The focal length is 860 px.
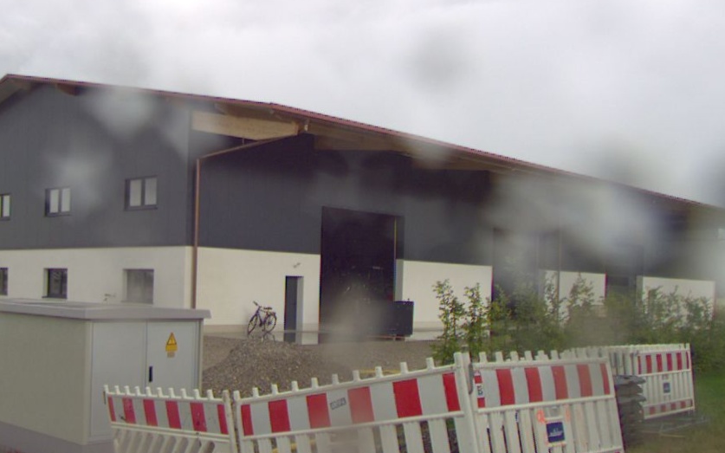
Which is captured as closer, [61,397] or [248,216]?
[61,397]

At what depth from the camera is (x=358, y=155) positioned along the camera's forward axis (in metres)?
38.2

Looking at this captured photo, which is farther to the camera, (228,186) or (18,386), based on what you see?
(228,186)

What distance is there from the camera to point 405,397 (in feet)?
20.5

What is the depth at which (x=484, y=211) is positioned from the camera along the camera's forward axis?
46.4 m

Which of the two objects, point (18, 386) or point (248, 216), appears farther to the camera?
point (248, 216)

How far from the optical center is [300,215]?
3503 centimetres

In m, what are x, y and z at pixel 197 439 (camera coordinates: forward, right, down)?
(13.01, -2.52, 3.18)

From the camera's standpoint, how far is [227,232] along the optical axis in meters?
31.8

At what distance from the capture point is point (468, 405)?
600 centimetres

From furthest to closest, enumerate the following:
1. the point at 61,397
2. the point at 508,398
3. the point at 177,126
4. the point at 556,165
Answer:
the point at 556,165, the point at 177,126, the point at 61,397, the point at 508,398

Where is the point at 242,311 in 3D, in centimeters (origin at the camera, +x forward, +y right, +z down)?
(3229, -450, 306)

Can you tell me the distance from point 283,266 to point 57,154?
10914 millimetres

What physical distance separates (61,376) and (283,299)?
79.3 ft

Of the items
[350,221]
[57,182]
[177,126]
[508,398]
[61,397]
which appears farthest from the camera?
[350,221]

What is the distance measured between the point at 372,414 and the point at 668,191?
47615 mm

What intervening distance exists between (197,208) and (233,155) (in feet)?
9.29

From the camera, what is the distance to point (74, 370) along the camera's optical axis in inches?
388

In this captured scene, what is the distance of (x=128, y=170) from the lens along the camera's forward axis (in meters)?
32.4

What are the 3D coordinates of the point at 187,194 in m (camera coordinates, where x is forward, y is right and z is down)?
(30.24, -6.17, -1.14)

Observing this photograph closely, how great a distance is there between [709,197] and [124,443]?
51.7m

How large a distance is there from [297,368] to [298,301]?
1915cm

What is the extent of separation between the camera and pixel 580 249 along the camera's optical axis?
5516cm
